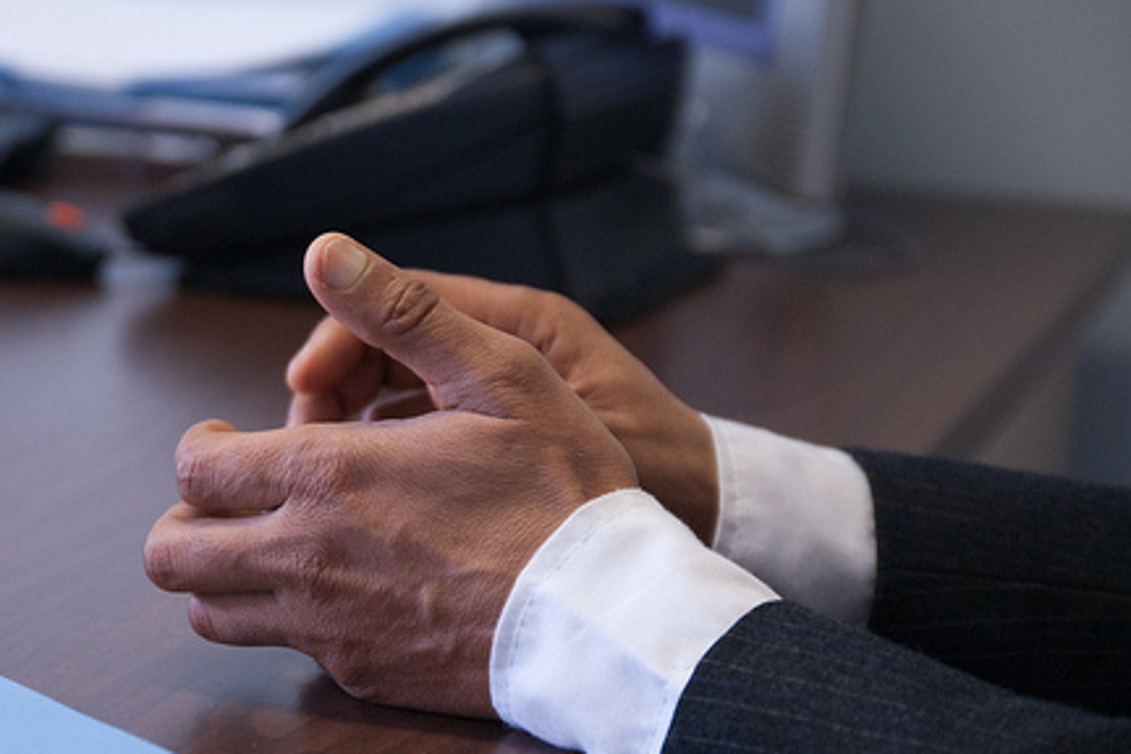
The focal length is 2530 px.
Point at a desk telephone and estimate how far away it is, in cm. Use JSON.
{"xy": [456, 166], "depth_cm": 97.5}
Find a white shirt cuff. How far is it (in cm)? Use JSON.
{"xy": [613, 632], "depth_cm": 65.9}
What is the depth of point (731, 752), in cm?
64.3
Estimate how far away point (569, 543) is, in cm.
67.3
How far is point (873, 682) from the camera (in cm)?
65.4
